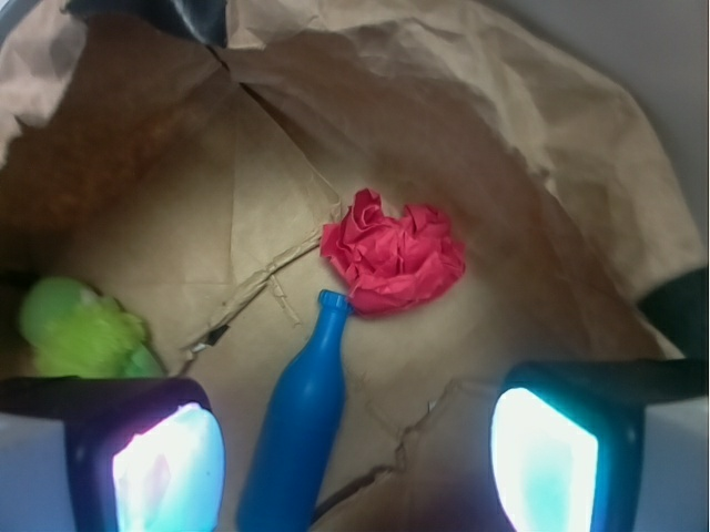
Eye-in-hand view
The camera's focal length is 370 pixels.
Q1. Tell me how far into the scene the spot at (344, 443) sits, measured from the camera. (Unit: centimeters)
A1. 17.3 cm

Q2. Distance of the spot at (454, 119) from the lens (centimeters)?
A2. 13.0 cm

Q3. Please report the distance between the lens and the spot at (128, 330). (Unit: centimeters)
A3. 16.3 cm

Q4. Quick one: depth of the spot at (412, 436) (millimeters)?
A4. 170 mm

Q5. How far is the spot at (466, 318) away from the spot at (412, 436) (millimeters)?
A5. 61 mm

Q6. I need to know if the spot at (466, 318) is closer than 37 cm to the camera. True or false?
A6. True

